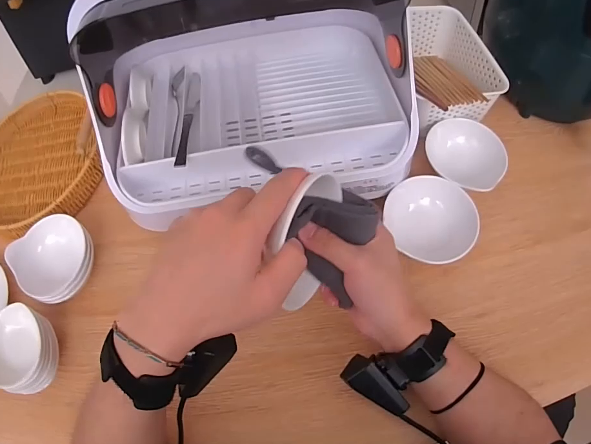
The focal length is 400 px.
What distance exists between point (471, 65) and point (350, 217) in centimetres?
38.0

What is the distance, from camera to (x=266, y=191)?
10.58 inches

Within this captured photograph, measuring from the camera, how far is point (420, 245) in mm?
450

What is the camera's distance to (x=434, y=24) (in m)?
0.564

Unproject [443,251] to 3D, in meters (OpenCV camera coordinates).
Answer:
(0.173, 0.036, 0.444)

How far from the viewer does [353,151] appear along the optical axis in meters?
0.480

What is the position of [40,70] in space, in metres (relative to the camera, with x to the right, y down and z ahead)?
(-0.643, -0.368, 0.797)

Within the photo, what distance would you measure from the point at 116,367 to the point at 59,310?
0.937 ft

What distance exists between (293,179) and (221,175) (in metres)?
0.215

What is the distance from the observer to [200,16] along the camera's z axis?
1.986 feet

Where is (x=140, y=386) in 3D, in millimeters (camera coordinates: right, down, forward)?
(-102, 113, 237)

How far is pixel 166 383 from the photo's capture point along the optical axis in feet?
0.820

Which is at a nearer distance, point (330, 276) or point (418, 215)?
point (330, 276)

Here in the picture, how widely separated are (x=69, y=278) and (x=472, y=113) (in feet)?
1.847

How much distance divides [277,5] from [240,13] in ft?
0.227

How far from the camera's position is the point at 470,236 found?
43.9 cm

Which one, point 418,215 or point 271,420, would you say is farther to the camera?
point 418,215

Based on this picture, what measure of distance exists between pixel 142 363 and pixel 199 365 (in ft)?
0.205

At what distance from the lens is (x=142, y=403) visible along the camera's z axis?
244 mm

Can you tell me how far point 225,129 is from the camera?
1.700ft
